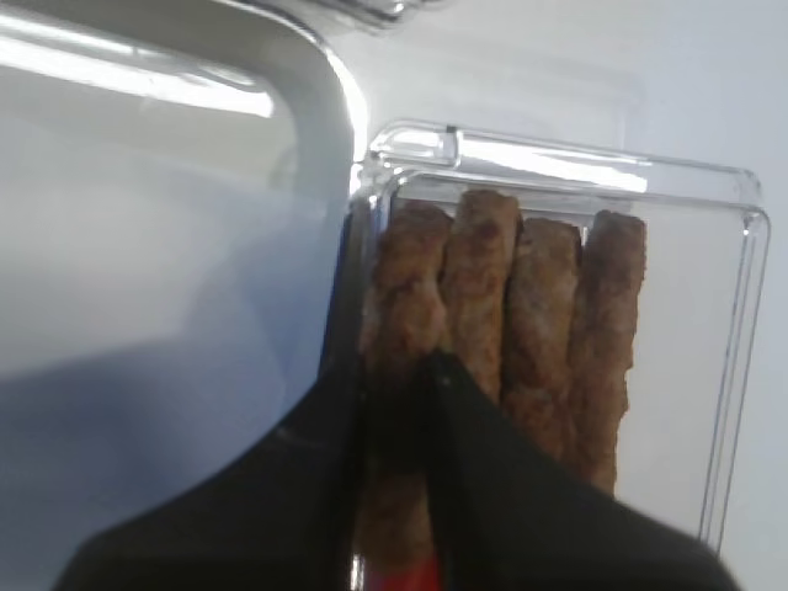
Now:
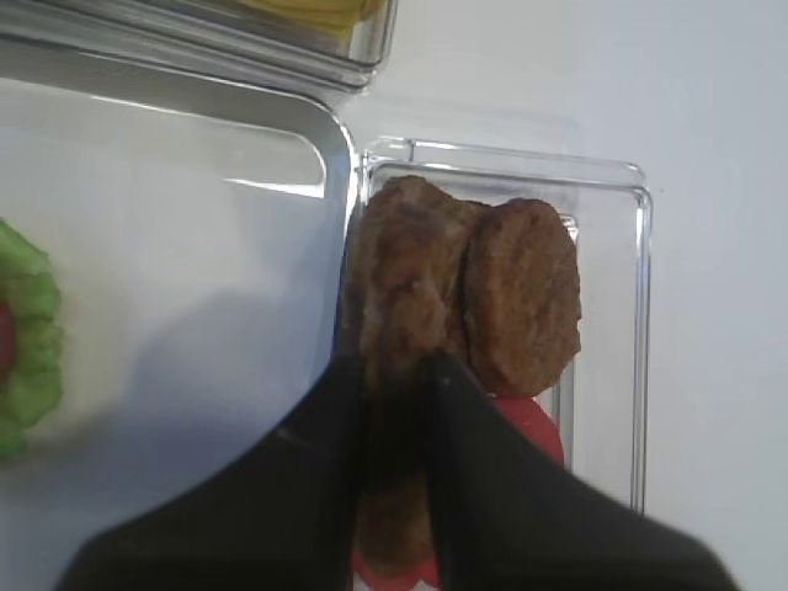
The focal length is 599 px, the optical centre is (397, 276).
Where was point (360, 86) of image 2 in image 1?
[394, 18]
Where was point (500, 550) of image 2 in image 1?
on the gripper
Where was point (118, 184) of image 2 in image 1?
out of view
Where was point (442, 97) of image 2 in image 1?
[483, 32]
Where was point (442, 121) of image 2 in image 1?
[480, 70]
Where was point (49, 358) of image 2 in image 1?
out of view
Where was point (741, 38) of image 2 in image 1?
out of view
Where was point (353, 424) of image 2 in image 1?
on the gripper
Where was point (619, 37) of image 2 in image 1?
out of view
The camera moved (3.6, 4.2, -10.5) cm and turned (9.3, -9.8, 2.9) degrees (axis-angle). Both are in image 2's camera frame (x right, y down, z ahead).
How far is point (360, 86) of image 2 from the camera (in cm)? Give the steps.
In image 1: (394, 18)
Lens distortion: small
Corrected for the turn = (394, 18) rotated by (-9.3, 9.8, -2.9) degrees = (485, 122)
Disparity in x = 485 - 360 = 125 px
Pixels from centre = 485 - 397 = 88 px
Depth = (focal length × move right - pixels from centre × move ahead) / disparity = (599 × 3.6 - 88 × (-10.5)) / 125 = (2156.4 - (-924)) / 125 = 3080.4 / 125 = 24.6 cm
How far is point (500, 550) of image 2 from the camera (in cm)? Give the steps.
In image 1: it moves with the camera, so can't triangulate
Depth by eye ≈ 5.4 cm
